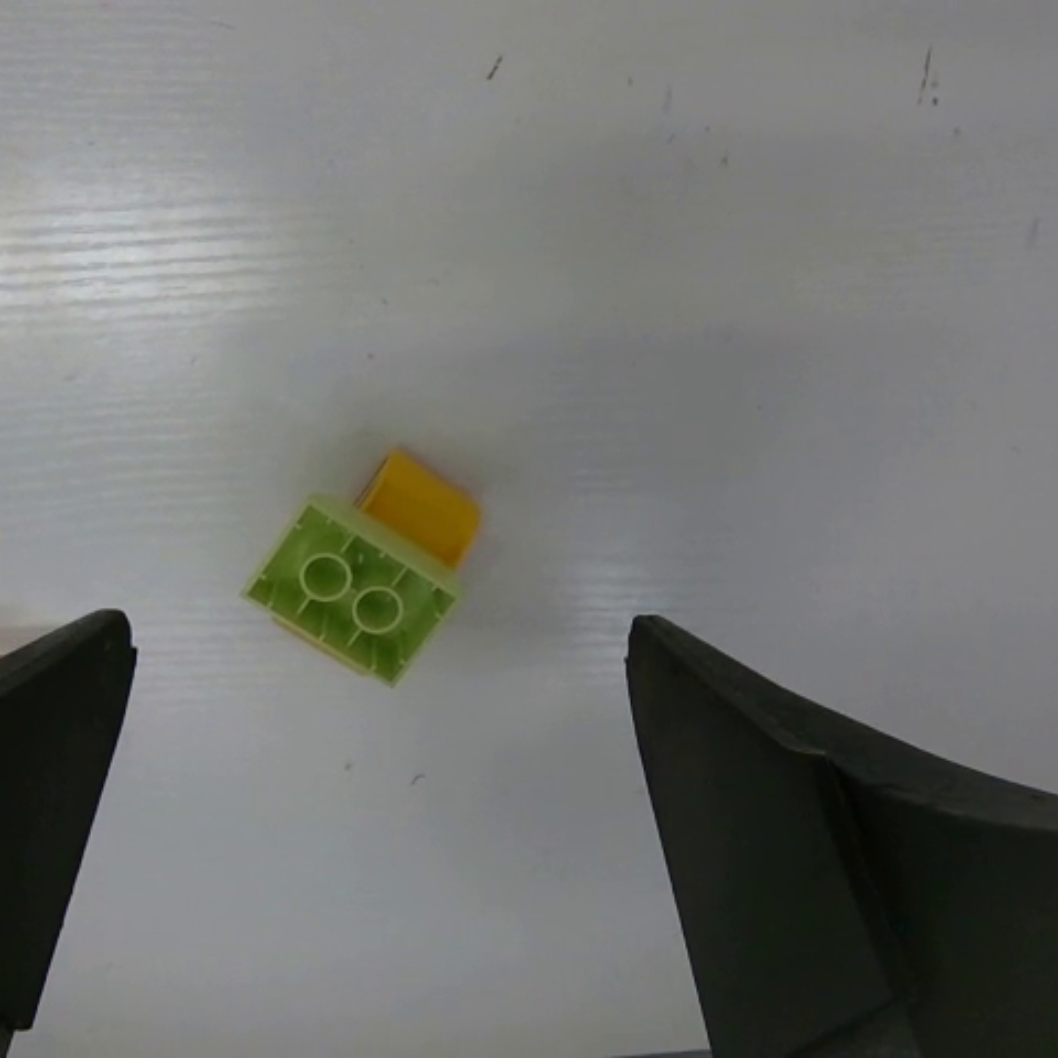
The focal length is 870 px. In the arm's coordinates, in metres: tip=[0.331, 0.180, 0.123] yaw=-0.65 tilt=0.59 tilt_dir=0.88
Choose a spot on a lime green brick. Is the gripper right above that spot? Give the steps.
Lime green brick: pixel (342, 578)
Where the gripper would land: (381, 508)
Error right in the picture ≈ -0.009 m
Error up in the picture ≈ -0.016 m
Picture right, in the arm's axes = (cos(yaw), sin(yaw)) = (cos(-0.65), sin(-0.65)) = (0.796, -0.605)
Picture up, in the arm's axes = (-sin(yaw), cos(yaw)) = (0.605, 0.796)
Move = error right * picture right + error up * picture up = -0.009 * (0.796, -0.605) + (-0.016) * (0.605, 0.796) = (-0.017, -0.007) m
Target = tip + move = (0.331, 0.180) + (-0.017, -0.007) = (0.314, 0.173) m
Distance to move = sqrt((-0.017)^2 + (-0.007)^2) = 0.018 m
Lined up (within 0.02 m)? 0.018 < 0.02, so yes
